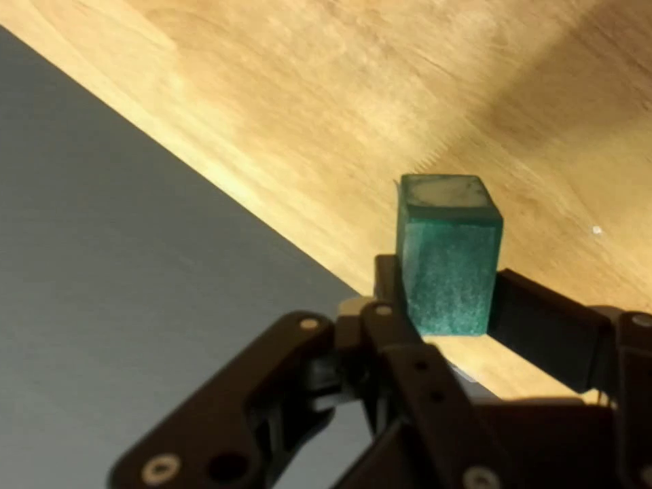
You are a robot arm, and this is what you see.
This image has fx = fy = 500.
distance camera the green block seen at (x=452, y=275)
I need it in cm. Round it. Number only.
15
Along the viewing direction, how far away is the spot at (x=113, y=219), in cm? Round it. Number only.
40
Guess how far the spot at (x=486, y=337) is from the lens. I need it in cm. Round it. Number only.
33
